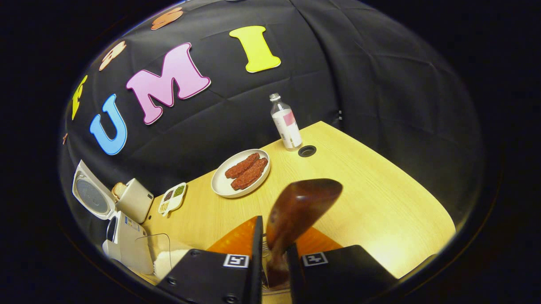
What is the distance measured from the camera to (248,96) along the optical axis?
554 mm

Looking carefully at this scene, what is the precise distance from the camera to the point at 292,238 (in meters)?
0.071

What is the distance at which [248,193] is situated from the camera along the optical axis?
0.349m

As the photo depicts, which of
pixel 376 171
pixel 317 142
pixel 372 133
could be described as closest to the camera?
pixel 376 171

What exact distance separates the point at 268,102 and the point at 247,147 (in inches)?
9.91

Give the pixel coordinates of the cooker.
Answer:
(125, 238)

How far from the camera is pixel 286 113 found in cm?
36.9

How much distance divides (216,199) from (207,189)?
7.9 centimetres

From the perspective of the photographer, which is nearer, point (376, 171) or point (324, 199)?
point (324, 199)

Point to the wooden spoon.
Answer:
(303,202)

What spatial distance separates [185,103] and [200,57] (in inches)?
9.25

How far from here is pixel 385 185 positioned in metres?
0.202

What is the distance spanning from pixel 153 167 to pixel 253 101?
62.5cm

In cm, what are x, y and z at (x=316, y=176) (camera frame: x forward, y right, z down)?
(31.0, 10.5, 6.4)

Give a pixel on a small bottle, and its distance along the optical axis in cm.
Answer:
(287, 122), 37.9 cm

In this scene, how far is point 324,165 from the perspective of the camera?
0.328m

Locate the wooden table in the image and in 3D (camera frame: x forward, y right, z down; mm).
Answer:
(376, 191), at (204, 199, 84)

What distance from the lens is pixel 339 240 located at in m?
0.164

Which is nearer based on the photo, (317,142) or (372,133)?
(317,142)

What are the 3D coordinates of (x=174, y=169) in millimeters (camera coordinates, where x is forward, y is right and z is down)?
(593, -481, 98)

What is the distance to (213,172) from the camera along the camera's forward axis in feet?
1.703
